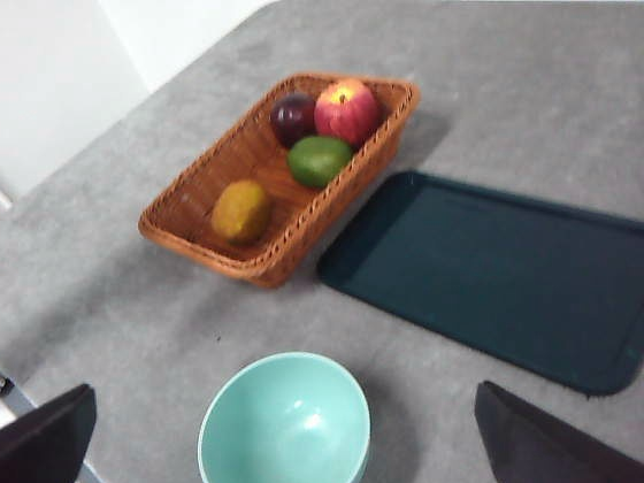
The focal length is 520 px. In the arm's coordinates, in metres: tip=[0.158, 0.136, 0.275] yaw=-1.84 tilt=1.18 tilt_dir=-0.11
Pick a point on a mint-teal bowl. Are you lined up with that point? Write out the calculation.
Mint-teal bowl: pixel (284, 439)
Where the gripper would land if it went straight down: below the picture
Error right in the picture ≈ -0.090 m
Error up in the picture ≈ 0.123 m
Picture right, in the arm's axes = (cos(yaw), sin(yaw)) = (cos(-1.84), sin(-1.84)) = (-0.266, -0.964)
Picture up, in the arm's axes = (-sin(yaw), cos(yaw)) = (0.964, -0.266)
Move = error right × picture right + error up × picture up = -0.090 × (-0.266, -0.964) + 0.123 × (0.964, -0.266) = (0.143, 0.054) m
Goal = tip + move = (0.158, 0.136) + (0.143, 0.054) = (0.301, 0.190) m
Length of the move = √(0.143² + 0.054²) = 0.153 m
Lined up (within 0.02 m)? 0.153 ≥ 0.02, so no
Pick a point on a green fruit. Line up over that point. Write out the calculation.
Green fruit: pixel (319, 161)
Where the gripper would land if it went straight down: below the picture
Error right in the picture ≈ -0.033 m
Error up in the picture ≈ 0.385 m
Picture right, in the arm's axes = (cos(yaw), sin(yaw)) = (cos(-1.84), sin(-1.84)) = (-0.266, -0.964)
Picture up, in the arm's axes = (-sin(yaw), cos(yaw)) = (0.964, -0.266)
Move = error right × picture right + error up × picture up = -0.033 × (-0.266, -0.964) + 0.385 × (0.964, -0.266) = (0.380, -0.071) m
Goal = tip + move = (0.158, 0.136) + (0.380, -0.071) = (0.538, 0.065) m
Length of the move = √(0.380² + (-0.071)²) = 0.387 m
Lined up to begin with (within 0.02 m)? 0.387 ≥ 0.02, so no
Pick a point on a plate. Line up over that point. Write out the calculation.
Plate: pixel (482, 277)
Where the gripper would land if it went straight down: below the picture
Error right in the picture ≈ 0.085 m
Error up in the picture ≈ 0.241 m
Picture right, in the arm's axes = (cos(yaw), sin(yaw)) = (cos(-1.84), sin(-1.84)) = (-0.266, -0.964)
Picture up, in the arm's axes = (-sin(yaw), cos(yaw)) = (0.964, -0.266)
Move = error right × picture right + error up × picture up = 0.085 × (-0.266, -0.964) + 0.241 × (0.964, -0.266) = (0.210, -0.146) m
Goal = tip + move = (0.158, 0.136) + (0.210, -0.146) = (0.368, -0.010) m
Length of the move = √(0.210² + (-0.146)²) = 0.256 m
Lined up to begin with (within 0.02 m)? 0.256 ≥ 0.02, so no
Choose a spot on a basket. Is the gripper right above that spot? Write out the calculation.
Basket: pixel (277, 258)
Where the gripper would land if it went straight down: below the picture
Error right in the picture ≈ -0.076 m
Error up in the picture ≈ 0.260 m
Picture right, in the arm's axes = (cos(yaw), sin(yaw)) = (cos(-1.84), sin(-1.84)) = (-0.266, -0.964)
Picture up, in the arm's axes = (-sin(yaw), cos(yaw)) = (0.964, -0.266)
Move = error right × picture right + error up × picture up = -0.076 × (-0.266, -0.964) + 0.260 × (0.964, -0.266) = (0.271, 0.004) m
Goal = tip + move = (0.158, 0.136) + (0.271, 0.004) = (0.429, 0.140) m
Length of the move = √(0.271² + 0.004²) = 0.271 m
Lined up (within 0.02 m)? 0.271 ≥ 0.02, so no
